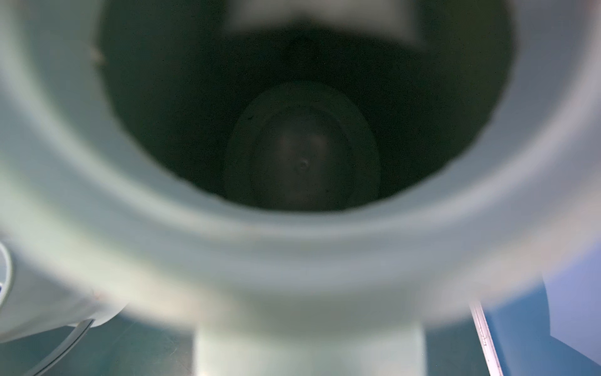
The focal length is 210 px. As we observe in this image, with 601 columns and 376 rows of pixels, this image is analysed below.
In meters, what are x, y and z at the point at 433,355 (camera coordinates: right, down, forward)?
(0.259, 0.317, 0.408)

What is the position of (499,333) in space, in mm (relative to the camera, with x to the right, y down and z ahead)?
(414, 298, 437)

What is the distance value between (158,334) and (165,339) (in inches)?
0.65

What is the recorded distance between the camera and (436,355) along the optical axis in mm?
408

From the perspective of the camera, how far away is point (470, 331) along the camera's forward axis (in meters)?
0.427

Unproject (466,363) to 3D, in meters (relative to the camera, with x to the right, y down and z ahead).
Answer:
(0.323, 0.332, 0.408)

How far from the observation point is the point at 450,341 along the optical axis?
0.418 metres

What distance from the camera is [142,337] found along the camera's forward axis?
0.387 m

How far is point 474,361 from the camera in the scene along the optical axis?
0.410 m

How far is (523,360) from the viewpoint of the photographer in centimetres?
39.8

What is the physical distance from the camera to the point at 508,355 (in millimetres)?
421

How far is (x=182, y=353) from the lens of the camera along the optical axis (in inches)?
15.07

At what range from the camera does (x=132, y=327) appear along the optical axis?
390 mm
